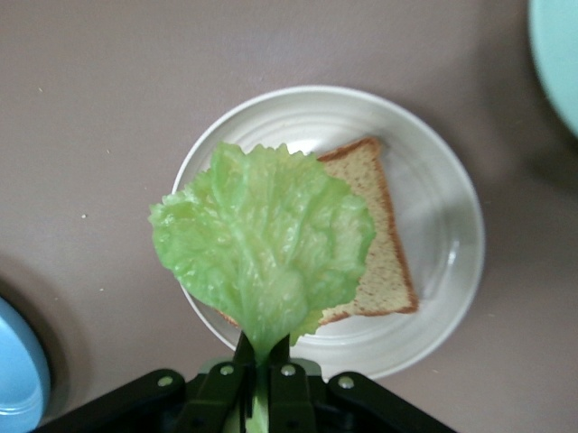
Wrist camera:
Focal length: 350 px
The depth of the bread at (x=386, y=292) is 22.2 cm.
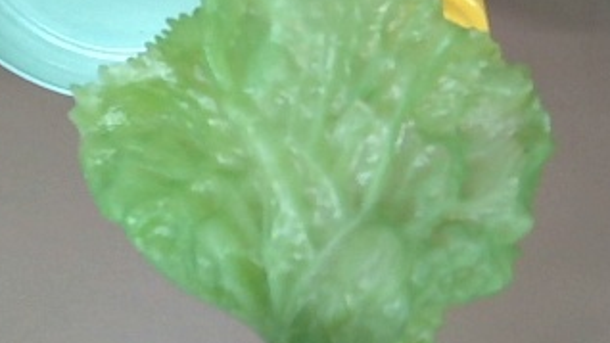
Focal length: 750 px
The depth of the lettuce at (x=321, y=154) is 13.7 cm.
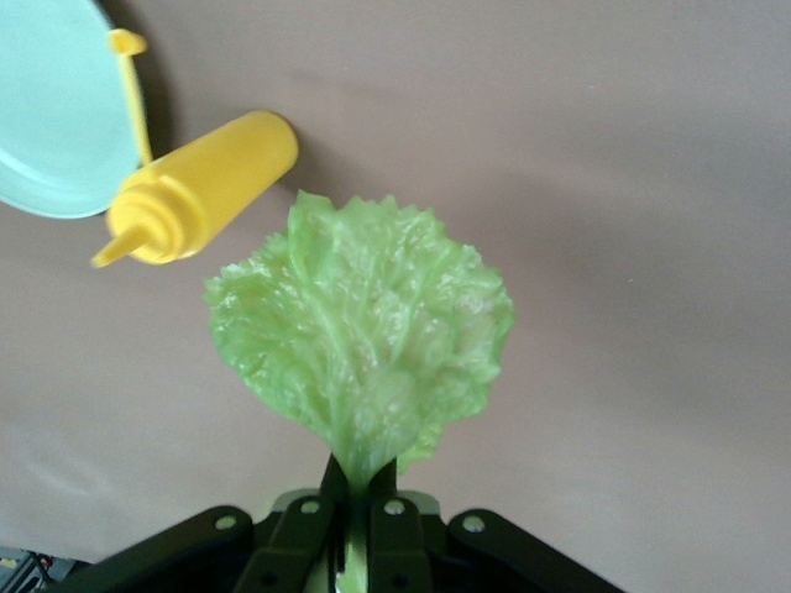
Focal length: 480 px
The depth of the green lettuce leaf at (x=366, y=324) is 14.4 cm.
